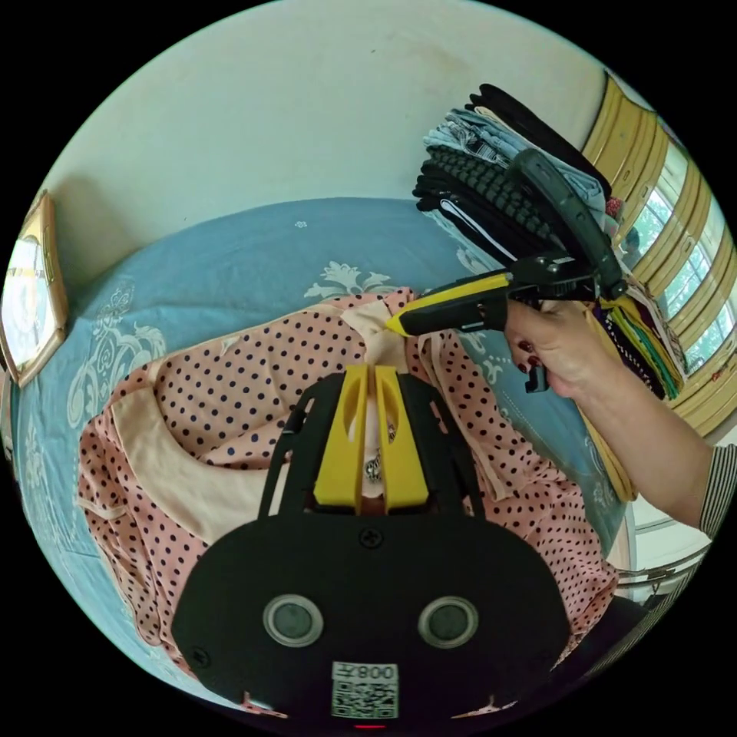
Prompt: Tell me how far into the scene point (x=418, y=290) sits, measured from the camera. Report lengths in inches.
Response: 13.6 inches.

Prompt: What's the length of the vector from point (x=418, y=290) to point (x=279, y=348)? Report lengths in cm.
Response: 24.3 centimeters.

